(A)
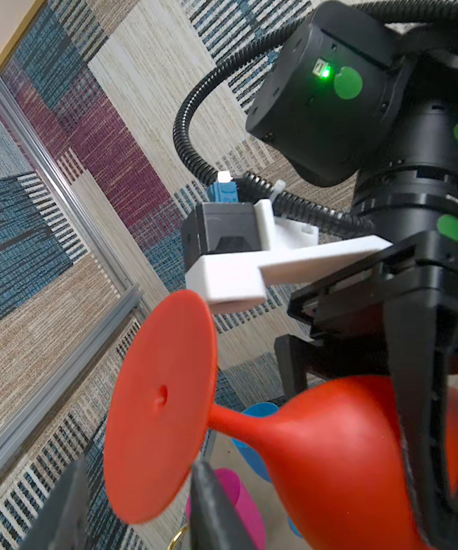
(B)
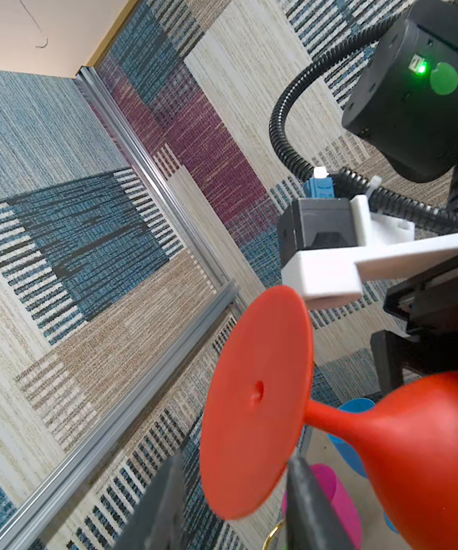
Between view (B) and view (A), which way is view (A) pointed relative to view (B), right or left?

right

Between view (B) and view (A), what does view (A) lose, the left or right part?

left

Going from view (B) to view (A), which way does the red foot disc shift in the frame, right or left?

left

